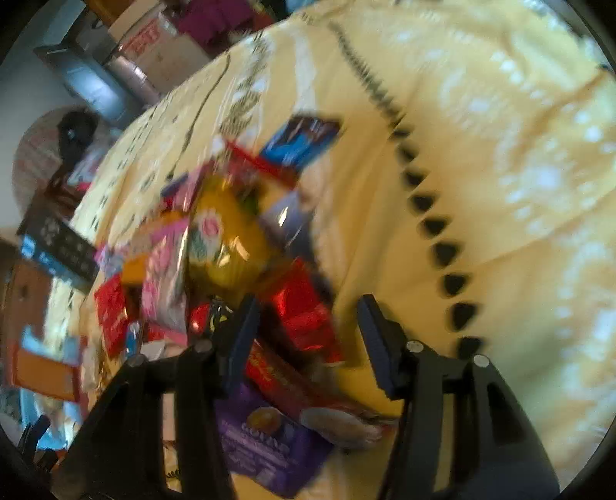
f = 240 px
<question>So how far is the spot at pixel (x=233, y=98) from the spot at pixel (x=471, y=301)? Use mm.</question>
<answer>433</answer>
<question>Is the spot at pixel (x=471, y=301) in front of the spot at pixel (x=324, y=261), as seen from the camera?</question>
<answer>yes</answer>
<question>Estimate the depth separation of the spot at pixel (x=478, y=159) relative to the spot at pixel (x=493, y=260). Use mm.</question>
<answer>23</answer>
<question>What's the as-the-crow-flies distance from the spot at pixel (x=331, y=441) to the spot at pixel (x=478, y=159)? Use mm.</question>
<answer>181</answer>
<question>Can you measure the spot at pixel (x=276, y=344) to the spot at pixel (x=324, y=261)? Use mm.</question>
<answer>54</answer>
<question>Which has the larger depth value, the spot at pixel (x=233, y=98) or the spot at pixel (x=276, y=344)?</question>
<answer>spot at pixel (x=233, y=98)</answer>
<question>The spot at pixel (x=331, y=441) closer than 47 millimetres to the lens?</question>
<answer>no</answer>
